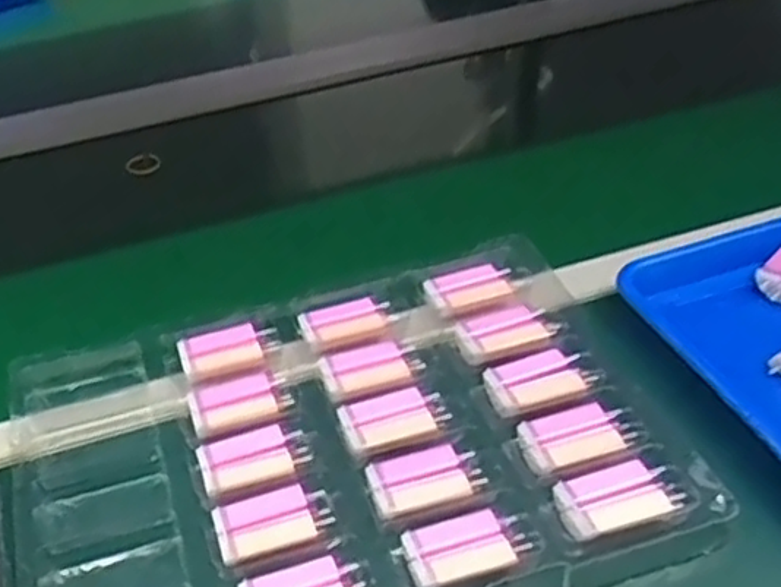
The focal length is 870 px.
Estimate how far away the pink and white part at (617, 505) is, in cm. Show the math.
Edge pixels: (563, 525), (677, 492)
Physical span ≈ 7.1 cm
Span in pixels = √((677 - 563)² + (525 - 492)²) = 119 px
Depth = focal length · physical span / span in pixels = 870 · 7.1 / 119 = 51.9 cm
